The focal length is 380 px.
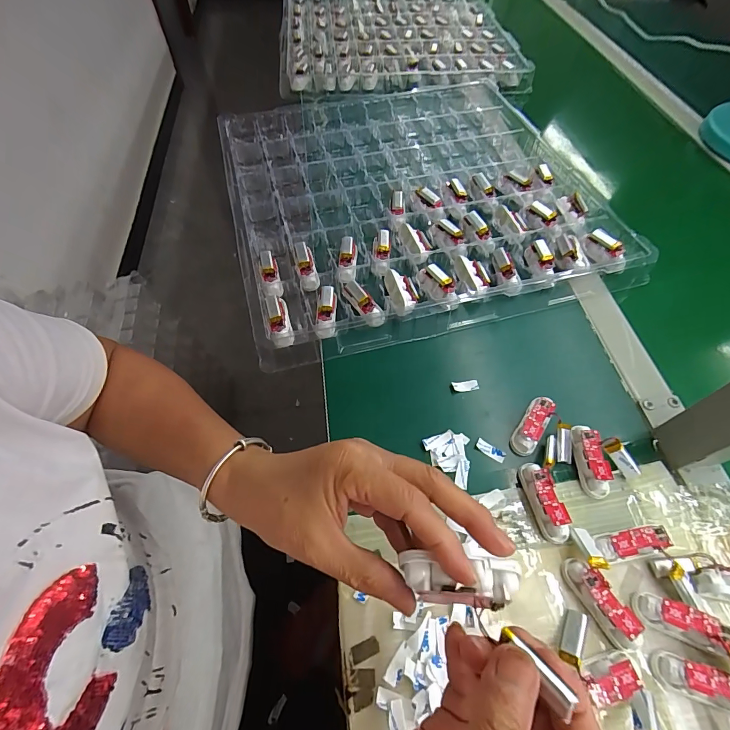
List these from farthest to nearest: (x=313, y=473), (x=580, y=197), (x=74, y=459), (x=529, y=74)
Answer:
(x=529, y=74), (x=580, y=197), (x=74, y=459), (x=313, y=473)

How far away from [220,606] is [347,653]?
145mm

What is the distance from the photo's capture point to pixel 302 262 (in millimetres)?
428

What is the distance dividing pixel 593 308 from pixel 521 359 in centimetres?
11.7

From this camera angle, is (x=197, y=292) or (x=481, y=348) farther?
(x=197, y=292)

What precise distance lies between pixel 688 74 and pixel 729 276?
1.332ft

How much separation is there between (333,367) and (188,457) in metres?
0.168

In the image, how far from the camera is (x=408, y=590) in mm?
196

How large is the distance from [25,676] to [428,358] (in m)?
0.352

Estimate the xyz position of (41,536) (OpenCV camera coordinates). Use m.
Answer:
(-0.180, 0.096, 0.211)

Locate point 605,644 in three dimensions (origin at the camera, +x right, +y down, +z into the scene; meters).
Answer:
(0.172, 0.200, 0.272)

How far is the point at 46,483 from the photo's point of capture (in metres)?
0.217

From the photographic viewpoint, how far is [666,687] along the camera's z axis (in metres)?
0.256

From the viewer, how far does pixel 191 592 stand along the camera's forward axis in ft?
1.072

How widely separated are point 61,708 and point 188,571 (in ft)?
0.489

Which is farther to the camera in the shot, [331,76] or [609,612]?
[331,76]

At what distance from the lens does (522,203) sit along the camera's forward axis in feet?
1.635

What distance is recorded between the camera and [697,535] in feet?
0.999

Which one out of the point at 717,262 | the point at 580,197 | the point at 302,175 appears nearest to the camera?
the point at 580,197

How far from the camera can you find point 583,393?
1.255 feet

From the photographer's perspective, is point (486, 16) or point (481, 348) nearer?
point (481, 348)

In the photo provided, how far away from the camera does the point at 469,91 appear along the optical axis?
0.668 metres

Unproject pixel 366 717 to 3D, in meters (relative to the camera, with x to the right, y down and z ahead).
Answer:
(0.001, 0.229, 0.246)
